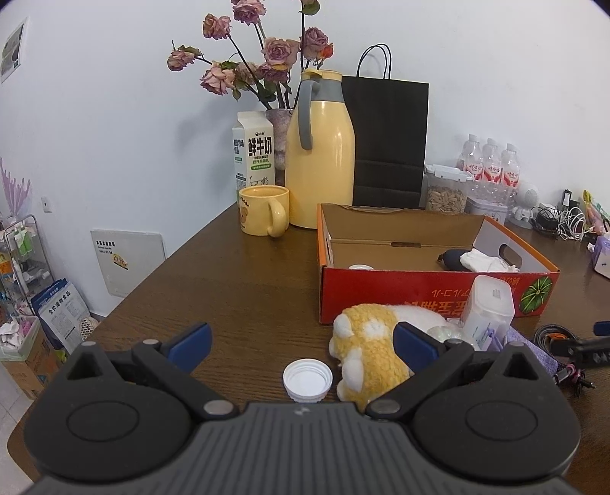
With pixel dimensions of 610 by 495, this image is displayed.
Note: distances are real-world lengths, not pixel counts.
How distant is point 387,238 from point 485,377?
43.7 centimetres

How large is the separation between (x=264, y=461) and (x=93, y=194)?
1240 millimetres

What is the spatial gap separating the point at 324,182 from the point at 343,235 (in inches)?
4.19

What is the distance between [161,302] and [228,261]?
131 mm

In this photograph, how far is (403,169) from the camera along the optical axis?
0.607 m

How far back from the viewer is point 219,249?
474mm

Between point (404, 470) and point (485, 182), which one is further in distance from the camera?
point (485, 182)

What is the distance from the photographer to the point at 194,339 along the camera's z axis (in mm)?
116

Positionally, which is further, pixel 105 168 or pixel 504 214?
pixel 105 168

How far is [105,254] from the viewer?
101.9 centimetres

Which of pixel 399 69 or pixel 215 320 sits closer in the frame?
pixel 215 320

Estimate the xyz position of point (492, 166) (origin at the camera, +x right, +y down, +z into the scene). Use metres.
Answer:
(0.508, -0.236, 0.615)

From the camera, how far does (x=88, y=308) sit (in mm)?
1234

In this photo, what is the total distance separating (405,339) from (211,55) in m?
0.864

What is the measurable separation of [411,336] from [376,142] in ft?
1.887

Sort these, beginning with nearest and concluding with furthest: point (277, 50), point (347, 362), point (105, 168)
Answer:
1. point (347, 362)
2. point (277, 50)
3. point (105, 168)

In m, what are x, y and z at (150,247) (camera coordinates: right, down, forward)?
(-0.568, -0.025, 0.957)

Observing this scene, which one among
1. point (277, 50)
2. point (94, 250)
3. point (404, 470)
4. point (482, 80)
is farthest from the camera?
point (94, 250)

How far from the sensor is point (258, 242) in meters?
0.497

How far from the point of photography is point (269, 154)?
1.987 feet

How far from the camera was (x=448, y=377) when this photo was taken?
2.81 inches

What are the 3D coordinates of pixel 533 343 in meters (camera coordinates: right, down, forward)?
(0.275, 0.106, 0.243)

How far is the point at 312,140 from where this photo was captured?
475mm
